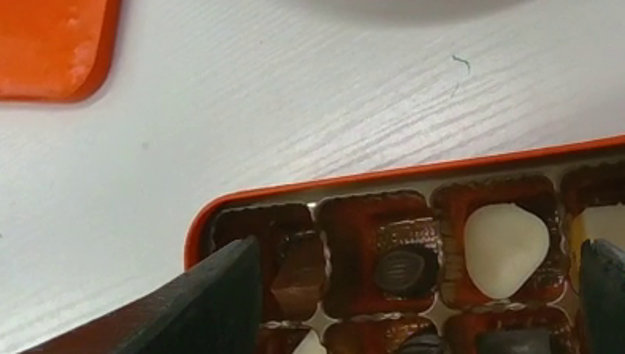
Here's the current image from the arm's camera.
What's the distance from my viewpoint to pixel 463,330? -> About 24.4 cm
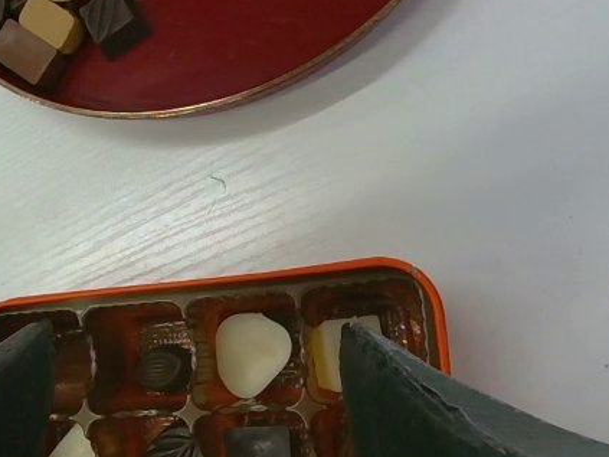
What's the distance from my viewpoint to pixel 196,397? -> About 23.8 cm
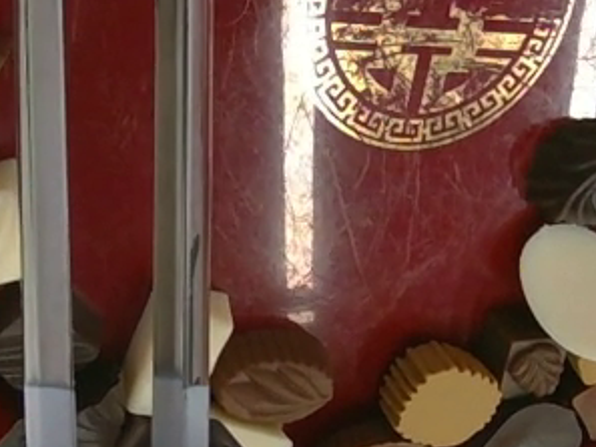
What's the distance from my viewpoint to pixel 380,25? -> About 21.6 cm
